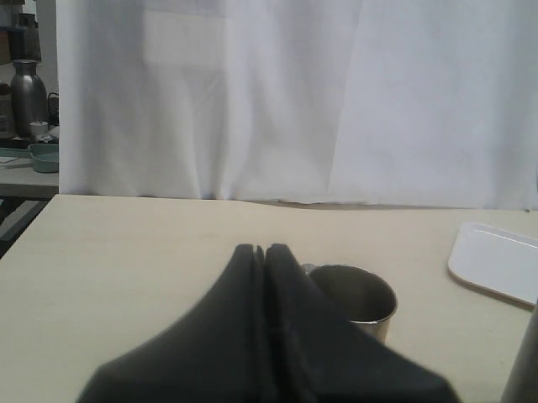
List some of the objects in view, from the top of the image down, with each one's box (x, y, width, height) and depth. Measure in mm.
white curtain: [57, 0, 481, 208]; 682 mm
gray metal thermos: [11, 60, 38, 78]; 997 mm
white tray: [448, 222, 90, 83]; 606 mm
stainless steel cup: [303, 264, 95, 79]; 405 mm

